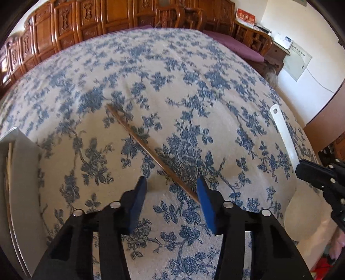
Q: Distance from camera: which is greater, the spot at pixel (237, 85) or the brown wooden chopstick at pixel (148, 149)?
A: The spot at pixel (237, 85).
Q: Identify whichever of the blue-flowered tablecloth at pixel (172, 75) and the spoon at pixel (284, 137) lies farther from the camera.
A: The blue-flowered tablecloth.
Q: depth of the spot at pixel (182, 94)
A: 19.2 centimetres.
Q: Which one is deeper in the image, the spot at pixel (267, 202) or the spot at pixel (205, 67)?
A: The spot at pixel (205, 67).
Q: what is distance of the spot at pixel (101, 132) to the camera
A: 14.8 centimetres.
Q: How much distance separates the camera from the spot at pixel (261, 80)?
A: 26.9 centimetres.
